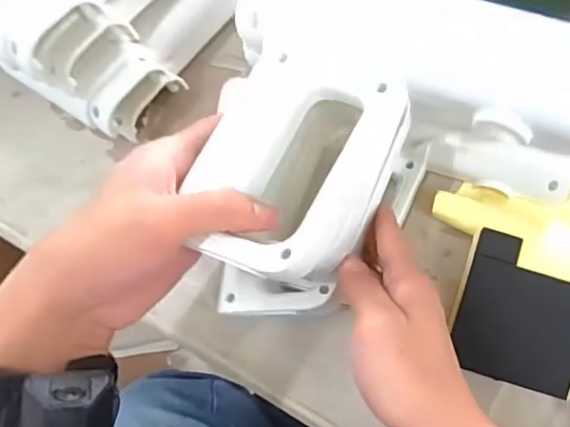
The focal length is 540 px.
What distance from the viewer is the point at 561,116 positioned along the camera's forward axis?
249mm

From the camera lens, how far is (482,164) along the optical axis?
0.382 m

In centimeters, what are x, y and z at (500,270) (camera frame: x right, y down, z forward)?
(15.2, 4.0, 35.9)

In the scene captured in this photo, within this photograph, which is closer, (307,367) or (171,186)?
(171,186)

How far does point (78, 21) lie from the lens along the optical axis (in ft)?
1.323

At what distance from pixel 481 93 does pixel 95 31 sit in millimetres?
260

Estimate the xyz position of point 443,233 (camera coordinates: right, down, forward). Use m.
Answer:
(0.123, 0.016, 0.402)

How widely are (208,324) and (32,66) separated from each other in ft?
0.643

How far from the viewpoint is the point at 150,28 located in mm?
446

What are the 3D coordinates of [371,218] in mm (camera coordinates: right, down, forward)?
(56, 4, 339)

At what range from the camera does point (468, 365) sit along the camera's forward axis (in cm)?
35.3

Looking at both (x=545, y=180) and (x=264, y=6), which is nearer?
(x=264, y=6)

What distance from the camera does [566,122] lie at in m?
0.248

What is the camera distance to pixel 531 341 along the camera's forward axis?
13.58 inches

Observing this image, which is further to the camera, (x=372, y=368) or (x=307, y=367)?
(x=307, y=367)

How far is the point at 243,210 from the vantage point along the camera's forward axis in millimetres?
279

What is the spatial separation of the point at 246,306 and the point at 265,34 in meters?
0.165

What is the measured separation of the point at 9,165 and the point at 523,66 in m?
0.397

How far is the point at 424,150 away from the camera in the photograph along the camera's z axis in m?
0.399

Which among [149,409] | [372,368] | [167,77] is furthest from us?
[149,409]

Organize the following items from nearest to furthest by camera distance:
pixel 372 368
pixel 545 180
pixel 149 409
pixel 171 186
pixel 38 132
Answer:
pixel 372 368
pixel 171 186
pixel 545 180
pixel 38 132
pixel 149 409

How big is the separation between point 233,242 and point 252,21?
0.121 metres

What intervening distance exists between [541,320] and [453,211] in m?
0.101
